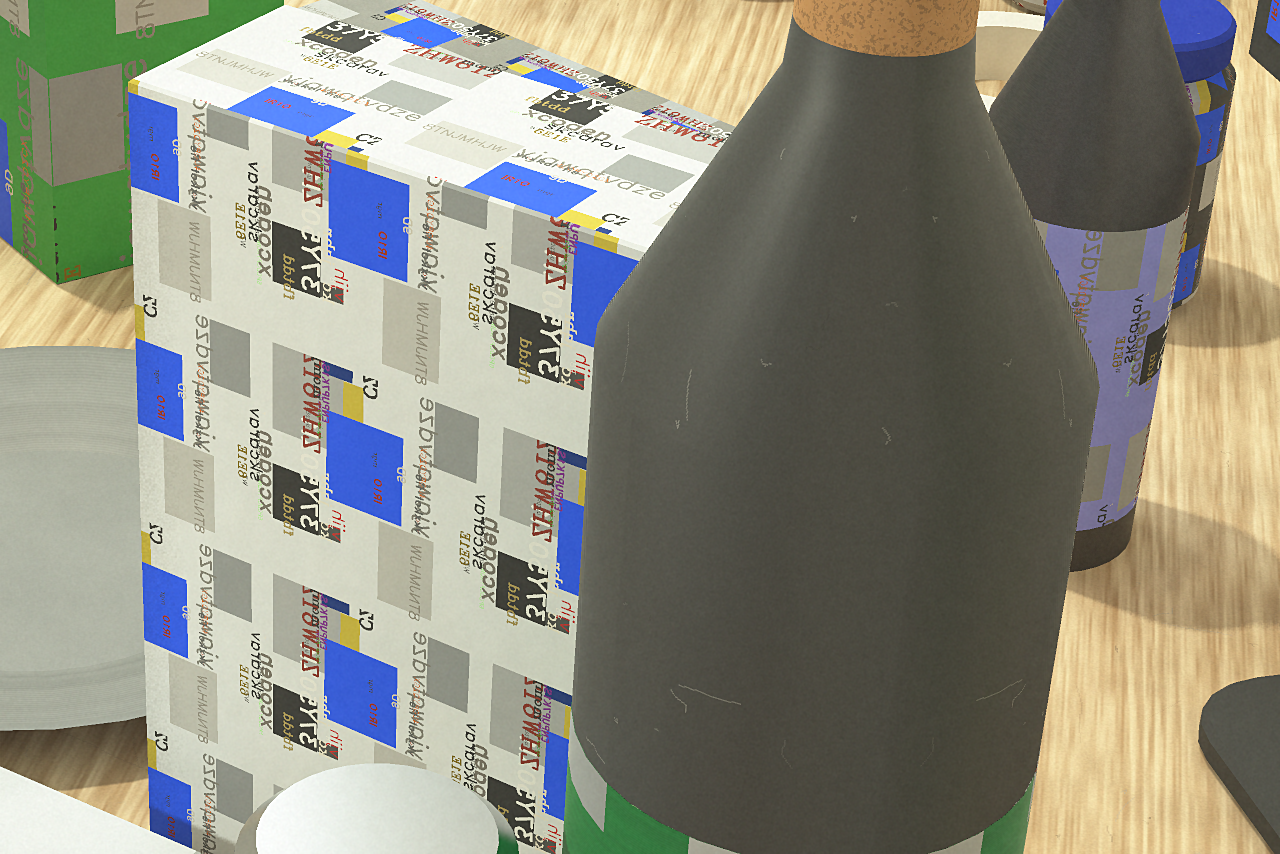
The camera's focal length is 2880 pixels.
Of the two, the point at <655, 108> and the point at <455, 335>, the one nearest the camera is the point at <455, 335>.
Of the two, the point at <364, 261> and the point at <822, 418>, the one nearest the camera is the point at <822, 418>.
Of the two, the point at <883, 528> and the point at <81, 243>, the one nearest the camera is the point at <883, 528>.
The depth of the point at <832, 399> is 0.46 m.
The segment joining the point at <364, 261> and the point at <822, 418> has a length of 0.18 m.
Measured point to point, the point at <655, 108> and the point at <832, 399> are 0.60 m apart.
